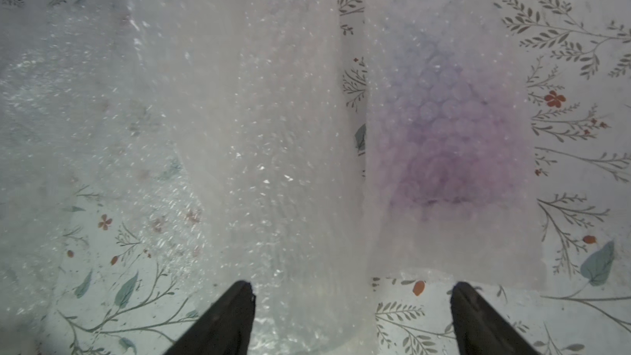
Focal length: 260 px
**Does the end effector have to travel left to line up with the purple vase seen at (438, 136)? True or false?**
False.

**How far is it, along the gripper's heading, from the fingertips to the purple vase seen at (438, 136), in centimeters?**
Approx. 5.4 centimeters.

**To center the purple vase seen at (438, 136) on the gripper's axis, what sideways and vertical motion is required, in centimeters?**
4.1 centimeters to the right; 3.7 centimeters up.

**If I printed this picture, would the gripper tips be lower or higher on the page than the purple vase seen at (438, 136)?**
Lower.

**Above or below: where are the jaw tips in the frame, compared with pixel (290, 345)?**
Above.

